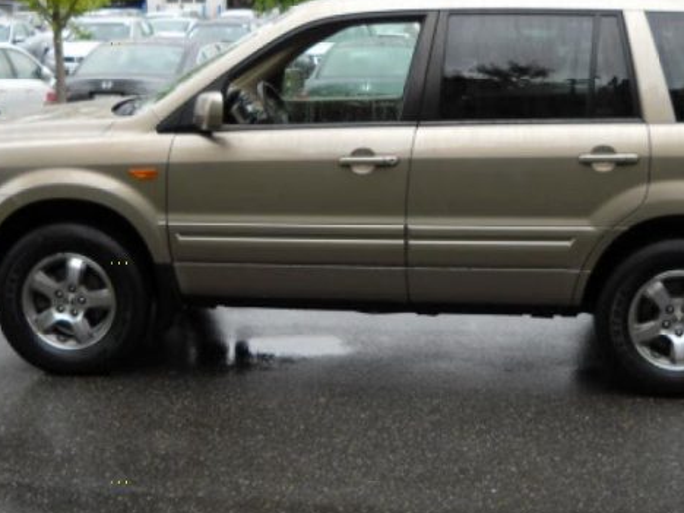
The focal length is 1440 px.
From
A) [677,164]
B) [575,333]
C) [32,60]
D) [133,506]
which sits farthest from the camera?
[32,60]

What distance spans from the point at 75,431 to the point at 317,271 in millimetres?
1399

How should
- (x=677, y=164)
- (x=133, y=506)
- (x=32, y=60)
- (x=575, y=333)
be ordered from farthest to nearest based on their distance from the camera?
(x=32, y=60) > (x=575, y=333) > (x=677, y=164) > (x=133, y=506)

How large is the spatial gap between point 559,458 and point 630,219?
1.33 meters

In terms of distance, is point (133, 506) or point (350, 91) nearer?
point (133, 506)

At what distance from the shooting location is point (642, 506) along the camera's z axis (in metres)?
5.51

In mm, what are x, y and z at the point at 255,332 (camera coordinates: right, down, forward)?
(-500, 436, 8325)

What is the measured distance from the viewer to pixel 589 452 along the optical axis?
6.17 metres

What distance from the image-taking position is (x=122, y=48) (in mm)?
19393

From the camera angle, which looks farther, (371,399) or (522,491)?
(371,399)

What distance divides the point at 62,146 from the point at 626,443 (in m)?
3.12

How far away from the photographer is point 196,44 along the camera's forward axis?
64.3 ft

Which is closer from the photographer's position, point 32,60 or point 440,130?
point 440,130

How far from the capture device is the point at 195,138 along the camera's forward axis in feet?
23.4

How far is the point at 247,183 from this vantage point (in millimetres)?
7037

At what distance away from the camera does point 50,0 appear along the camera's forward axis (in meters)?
18.7

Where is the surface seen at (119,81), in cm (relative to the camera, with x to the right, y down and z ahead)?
(-282, -222, 1819)

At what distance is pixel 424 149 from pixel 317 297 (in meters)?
0.91

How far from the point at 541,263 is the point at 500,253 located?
0.20 meters

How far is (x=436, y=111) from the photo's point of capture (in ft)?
22.8

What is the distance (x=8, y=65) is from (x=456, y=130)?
11.5m

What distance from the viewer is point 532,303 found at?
23.0 feet

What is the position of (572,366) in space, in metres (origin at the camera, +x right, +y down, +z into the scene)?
(1.22, 0.58, 7.62)
